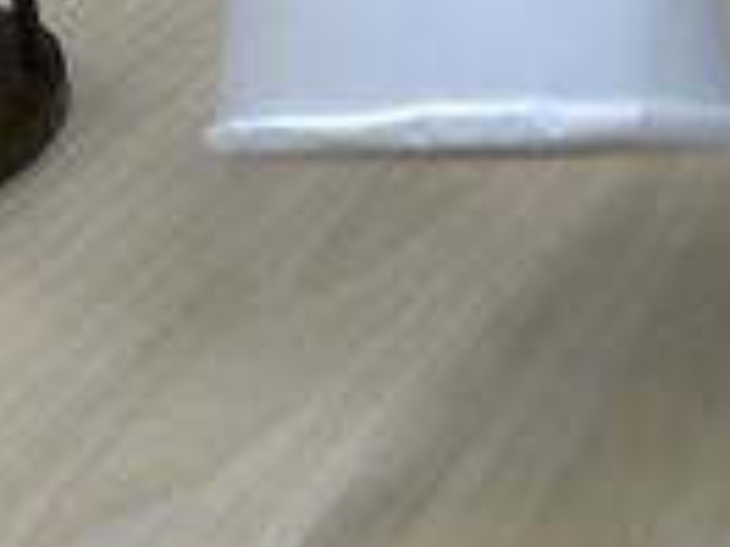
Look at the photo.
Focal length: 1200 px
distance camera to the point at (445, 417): 9 inches
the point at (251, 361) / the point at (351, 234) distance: 2 inches
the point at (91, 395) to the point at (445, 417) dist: 3 inches
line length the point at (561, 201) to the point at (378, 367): 3 inches
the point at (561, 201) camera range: 11 inches
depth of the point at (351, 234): 11 inches
